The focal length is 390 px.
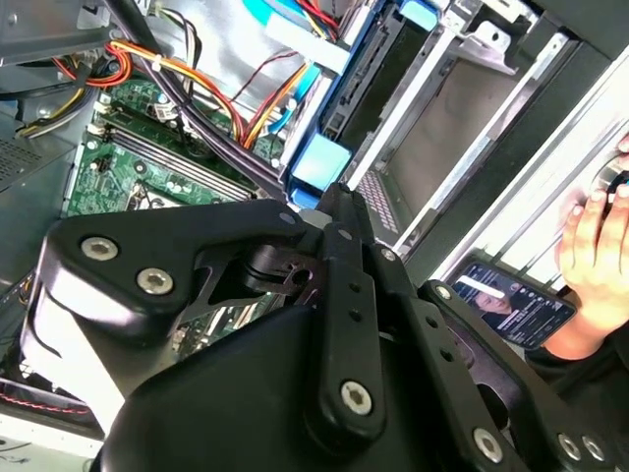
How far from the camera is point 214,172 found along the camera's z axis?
32.1 centimetres

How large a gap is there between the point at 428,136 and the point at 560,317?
1.009 feet

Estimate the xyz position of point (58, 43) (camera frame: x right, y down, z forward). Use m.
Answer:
(-0.153, -0.114, 0.230)

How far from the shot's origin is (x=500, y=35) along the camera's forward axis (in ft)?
0.571

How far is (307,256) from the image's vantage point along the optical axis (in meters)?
0.115

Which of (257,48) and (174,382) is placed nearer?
(174,382)

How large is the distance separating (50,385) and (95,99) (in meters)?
0.234

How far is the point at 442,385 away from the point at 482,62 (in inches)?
8.15

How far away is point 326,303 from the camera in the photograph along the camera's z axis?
84mm

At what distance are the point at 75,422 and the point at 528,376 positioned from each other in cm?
32.9

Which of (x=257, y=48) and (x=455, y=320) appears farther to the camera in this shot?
(x=257, y=48)

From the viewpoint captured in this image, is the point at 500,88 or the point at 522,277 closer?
the point at 500,88

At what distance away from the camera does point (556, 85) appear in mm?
171

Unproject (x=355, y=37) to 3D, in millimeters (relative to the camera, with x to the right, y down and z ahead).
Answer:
(20, -94, 185)

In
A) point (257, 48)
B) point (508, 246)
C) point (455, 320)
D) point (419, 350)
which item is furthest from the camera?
point (508, 246)

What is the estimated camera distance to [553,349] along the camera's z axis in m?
0.548

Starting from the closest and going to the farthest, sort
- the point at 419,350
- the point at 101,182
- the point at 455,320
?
the point at 419,350 < the point at 455,320 < the point at 101,182

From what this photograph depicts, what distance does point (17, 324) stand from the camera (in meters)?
0.347

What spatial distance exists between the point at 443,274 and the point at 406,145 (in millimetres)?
171

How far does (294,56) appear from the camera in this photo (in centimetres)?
32.1

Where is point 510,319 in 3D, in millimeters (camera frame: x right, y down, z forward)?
(233, 101, 457)

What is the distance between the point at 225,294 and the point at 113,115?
268 mm

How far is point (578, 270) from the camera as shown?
0.405 meters
